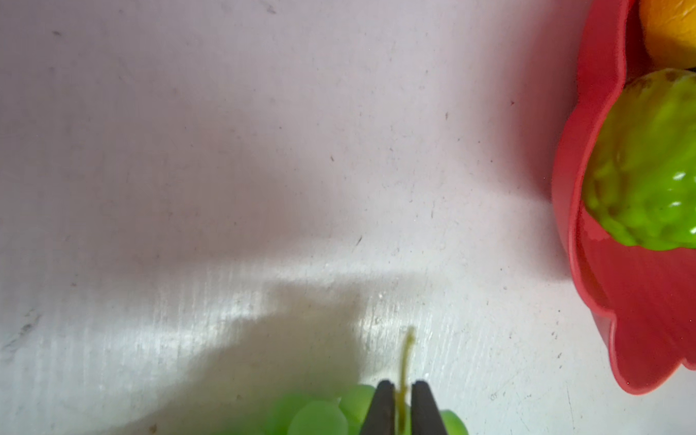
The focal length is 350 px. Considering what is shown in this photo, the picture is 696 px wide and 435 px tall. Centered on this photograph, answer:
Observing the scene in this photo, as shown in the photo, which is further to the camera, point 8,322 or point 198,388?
point 198,388

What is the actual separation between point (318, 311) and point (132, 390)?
60mm

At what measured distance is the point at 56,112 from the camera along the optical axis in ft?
0.31

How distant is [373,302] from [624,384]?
11.9 centimetres

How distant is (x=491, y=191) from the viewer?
14.8 centimetres

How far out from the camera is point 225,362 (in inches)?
5.11

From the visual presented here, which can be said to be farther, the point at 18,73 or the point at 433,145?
the point at 433,145

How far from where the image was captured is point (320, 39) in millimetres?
109

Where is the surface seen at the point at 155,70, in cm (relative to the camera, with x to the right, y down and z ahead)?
(-4.9, -3.6, 9.9)

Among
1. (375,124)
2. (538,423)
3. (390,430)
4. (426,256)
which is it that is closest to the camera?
(390,430)

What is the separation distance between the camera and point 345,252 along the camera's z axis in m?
0.13

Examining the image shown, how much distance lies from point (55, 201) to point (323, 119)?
0.07m

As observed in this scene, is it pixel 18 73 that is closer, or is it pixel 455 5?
pixel 18 73

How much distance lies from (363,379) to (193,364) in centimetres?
6.7

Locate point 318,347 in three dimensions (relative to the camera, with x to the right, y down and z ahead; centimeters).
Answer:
(-1.0, 4.8, 14.1)

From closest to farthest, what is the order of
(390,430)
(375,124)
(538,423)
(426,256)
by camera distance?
(390,430) < (375,124) < (426,256) < (538,423)

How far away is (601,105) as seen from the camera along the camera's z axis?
0.316ft

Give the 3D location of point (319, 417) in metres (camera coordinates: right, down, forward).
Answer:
(-0.007, 0.055, 0.106)

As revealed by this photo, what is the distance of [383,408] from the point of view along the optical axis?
0.268ft

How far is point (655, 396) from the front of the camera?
0.917ft

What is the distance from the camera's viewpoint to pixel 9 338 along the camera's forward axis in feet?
0.35

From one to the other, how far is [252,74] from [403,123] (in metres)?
0.05

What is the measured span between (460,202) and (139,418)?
133 millimetres
